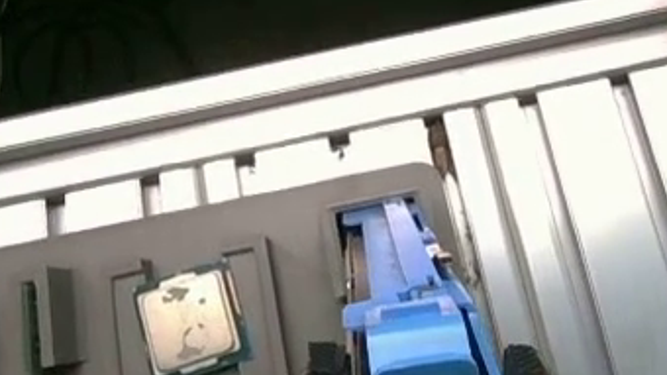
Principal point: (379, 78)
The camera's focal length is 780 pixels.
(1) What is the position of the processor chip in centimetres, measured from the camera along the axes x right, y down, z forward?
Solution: -6.9, 8.5, 28.2
